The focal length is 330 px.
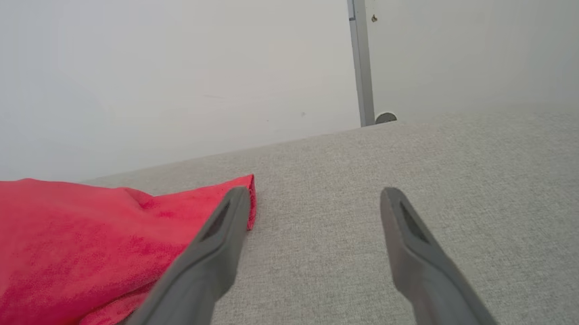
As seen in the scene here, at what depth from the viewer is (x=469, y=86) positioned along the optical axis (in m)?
0.62

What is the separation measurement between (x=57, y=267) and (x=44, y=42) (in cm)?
46.5

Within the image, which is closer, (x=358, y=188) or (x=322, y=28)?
(x=358, y=188)

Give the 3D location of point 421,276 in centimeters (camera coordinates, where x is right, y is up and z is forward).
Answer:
(3.0, -2.6, 7.6)

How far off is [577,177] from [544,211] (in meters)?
0.06

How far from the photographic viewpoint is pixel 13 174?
0.64m

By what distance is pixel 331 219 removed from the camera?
260 millimetres

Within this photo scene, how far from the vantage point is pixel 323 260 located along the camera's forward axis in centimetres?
22.9

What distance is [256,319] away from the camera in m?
0.20

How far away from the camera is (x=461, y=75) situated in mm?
608

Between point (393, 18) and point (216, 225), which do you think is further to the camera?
point (393, 18)

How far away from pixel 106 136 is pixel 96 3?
223mm

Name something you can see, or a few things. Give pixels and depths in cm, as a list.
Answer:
- vertical metal strip (356, 17): 51.3 cm
- garment (13, 261): 18.7 cm

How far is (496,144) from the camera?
311mm

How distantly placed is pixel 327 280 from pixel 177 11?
1.448 feet

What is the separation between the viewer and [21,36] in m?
0.50

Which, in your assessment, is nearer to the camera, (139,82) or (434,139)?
(434,139)

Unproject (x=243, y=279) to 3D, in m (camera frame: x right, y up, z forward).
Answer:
(-0.030, -0.077, 0.229)
